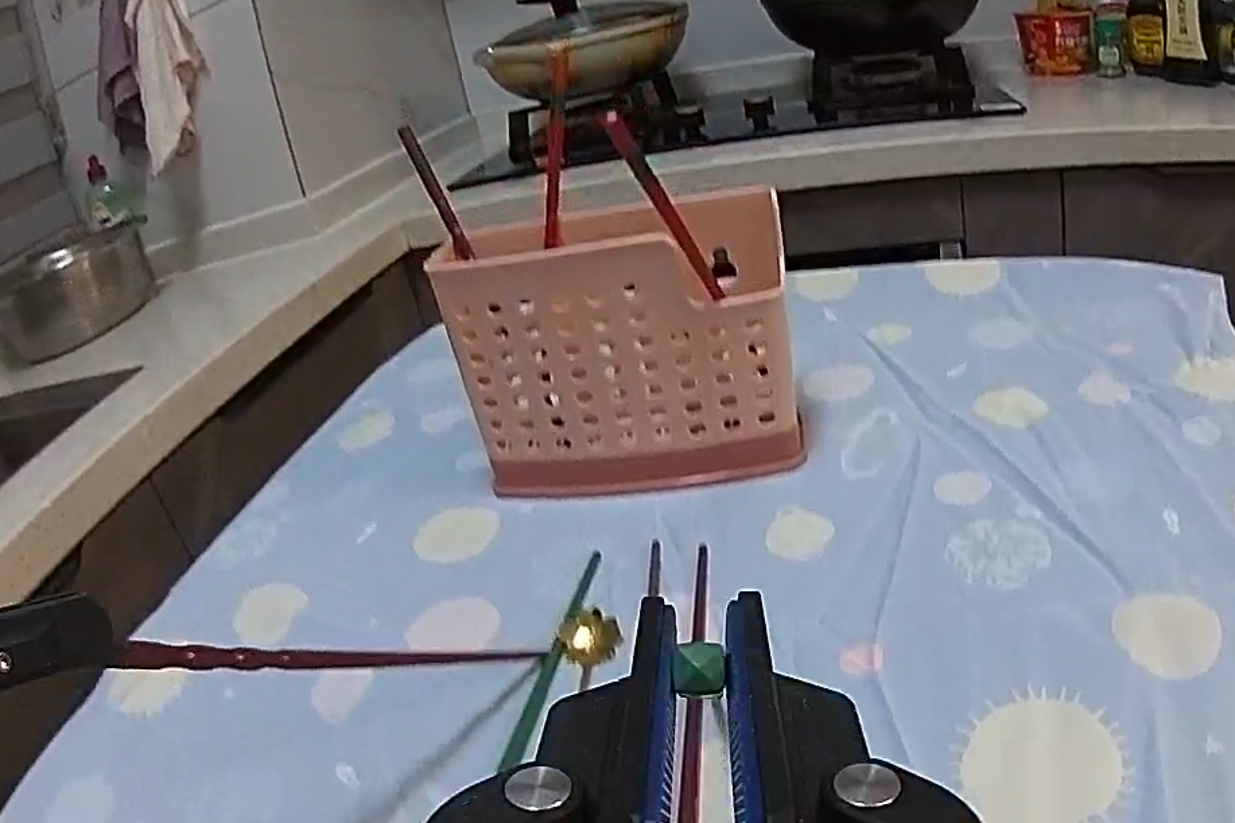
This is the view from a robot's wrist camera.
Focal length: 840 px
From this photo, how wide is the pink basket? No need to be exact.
18cm
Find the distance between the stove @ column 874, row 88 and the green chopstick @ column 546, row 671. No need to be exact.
98cm
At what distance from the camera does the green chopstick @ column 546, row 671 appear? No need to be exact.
35cm
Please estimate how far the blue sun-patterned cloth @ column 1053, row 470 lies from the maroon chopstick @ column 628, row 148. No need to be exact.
27cm
